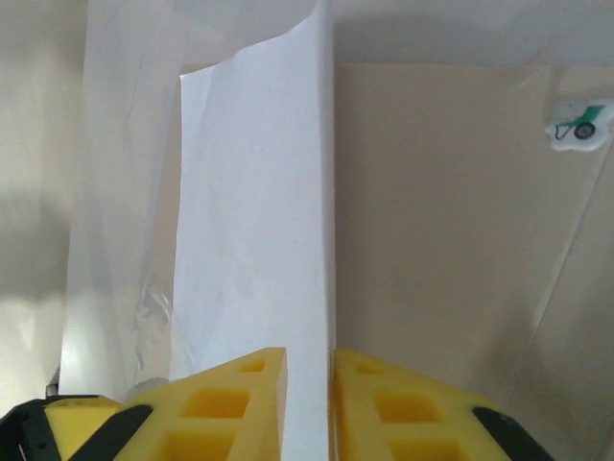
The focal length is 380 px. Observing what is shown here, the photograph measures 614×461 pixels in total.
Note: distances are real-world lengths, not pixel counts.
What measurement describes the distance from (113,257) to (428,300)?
0.319 m

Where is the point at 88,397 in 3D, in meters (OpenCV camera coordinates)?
(-0.183, 0.141, 0.316)

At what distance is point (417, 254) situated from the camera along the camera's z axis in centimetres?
11.3

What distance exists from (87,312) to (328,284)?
38.3cm

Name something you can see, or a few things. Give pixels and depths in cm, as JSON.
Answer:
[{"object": "tan folder", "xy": [441, 239], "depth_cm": 10.7}, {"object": "sheet", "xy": [254, 211], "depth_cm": 17.6}]

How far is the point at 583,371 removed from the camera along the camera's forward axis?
8.2 centimetres

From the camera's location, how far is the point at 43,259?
1.777 ft

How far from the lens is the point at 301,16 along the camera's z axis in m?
0.154

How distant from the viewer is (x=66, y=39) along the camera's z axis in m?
0.489

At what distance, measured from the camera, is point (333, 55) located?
0.140m

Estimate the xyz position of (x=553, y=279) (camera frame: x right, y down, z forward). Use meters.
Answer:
(0.058, 0.011, 0.087)

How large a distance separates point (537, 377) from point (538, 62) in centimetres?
7.5

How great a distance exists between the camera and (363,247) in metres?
0.128

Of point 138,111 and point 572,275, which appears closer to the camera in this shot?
point 572,275

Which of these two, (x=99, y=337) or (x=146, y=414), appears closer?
(x=146, y=414)

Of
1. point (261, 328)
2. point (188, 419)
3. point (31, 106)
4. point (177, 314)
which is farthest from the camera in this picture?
point (31, 106)

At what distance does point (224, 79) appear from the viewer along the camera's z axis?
19.7 cm

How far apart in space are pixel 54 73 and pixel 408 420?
1.961ft
